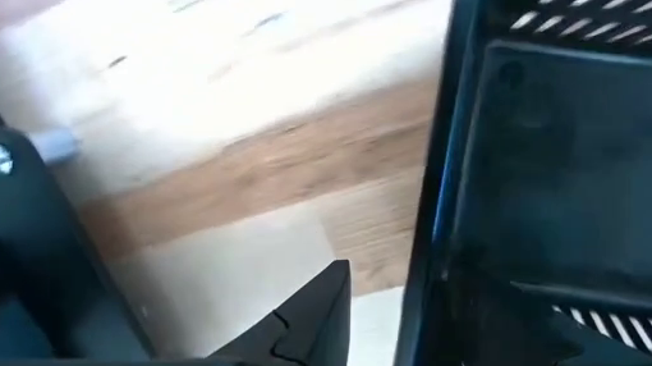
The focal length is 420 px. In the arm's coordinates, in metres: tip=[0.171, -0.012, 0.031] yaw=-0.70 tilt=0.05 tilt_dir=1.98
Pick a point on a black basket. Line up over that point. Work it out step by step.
Black basket: pixel (588, 264)
Where the gripper would land: (393, 215)
Offset right in the picture ≈ 0.070 m
Offset up in the picture ≈ -0.014 m
Picture right, in the arm's axes = (cos(yaw), sin(yaw)) = (cos(-0.70), sin(-0.70)) = (0.765, -0.644)
Picture up, in the arm's axes = (-sin(yaw), cos(yaw)) = (0.644, 0.765)
Move = offset right · picture right + offset up · picture up = 0.070 · (0.765, -0.644) + (-0.014) · (0.644, 0.765) = (0.045, -0.056) m
Goal = tip + move = (0.171, -0.012) + (0.045, -0.056) = (0.216, -0.068) m
Distance to move = √(0.045² + (-0.056)²) = 0.072 m
Lined up to begin with (within 0.02 m)? 0.072 ≥ 0.02, so no
